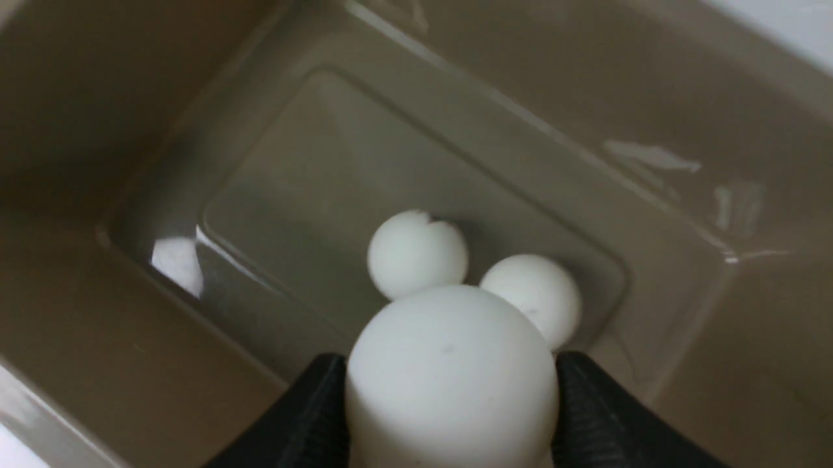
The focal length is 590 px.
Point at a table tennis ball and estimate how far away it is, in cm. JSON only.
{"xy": [452, 381], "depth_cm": 9.5}
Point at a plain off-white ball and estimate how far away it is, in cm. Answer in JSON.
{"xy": [418, 254], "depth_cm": 21.7}
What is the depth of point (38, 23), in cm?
19.7
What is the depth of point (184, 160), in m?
0.26
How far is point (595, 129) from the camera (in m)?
0.25
